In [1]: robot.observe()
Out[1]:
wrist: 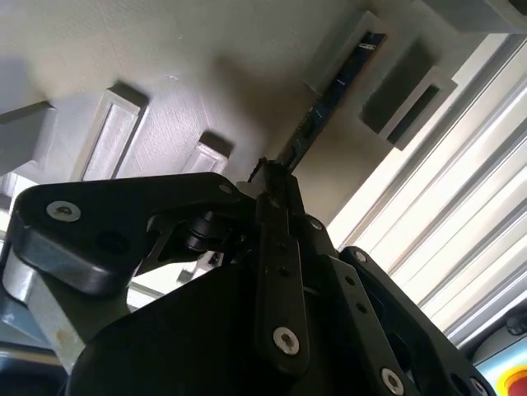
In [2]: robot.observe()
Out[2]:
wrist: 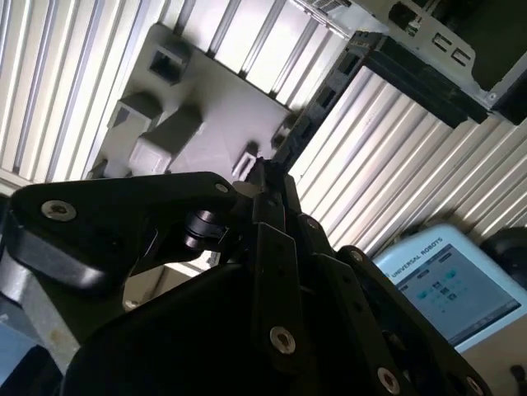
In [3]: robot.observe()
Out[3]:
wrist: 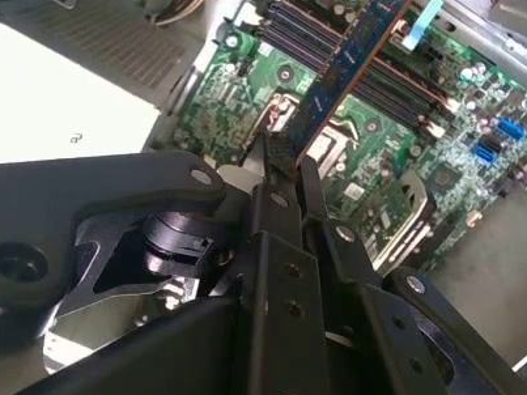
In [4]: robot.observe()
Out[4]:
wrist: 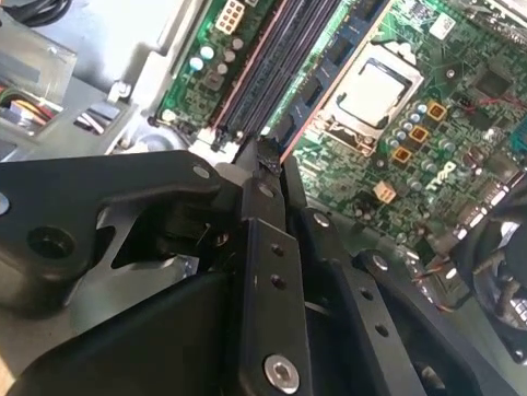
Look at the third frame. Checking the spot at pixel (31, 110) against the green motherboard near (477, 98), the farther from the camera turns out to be the green motherboard near (477, 98).
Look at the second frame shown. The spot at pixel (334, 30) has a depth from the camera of 12.8in.
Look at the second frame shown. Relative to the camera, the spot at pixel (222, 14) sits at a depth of 12.9in.
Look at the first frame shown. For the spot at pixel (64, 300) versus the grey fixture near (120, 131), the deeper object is the grey fixture near (120, 131).
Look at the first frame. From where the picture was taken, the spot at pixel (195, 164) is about 6.6in away.
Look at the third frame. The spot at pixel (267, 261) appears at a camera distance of 3.6in.
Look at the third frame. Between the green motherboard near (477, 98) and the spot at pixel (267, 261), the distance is 12.8in.
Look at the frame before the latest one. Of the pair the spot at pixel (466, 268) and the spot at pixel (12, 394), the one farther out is the spot at pixel (466, 268).
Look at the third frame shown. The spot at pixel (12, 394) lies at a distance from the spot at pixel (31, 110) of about 7.7in.
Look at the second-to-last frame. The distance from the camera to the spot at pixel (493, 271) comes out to 14.8in.
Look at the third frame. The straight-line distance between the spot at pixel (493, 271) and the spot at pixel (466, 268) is 1.2in.
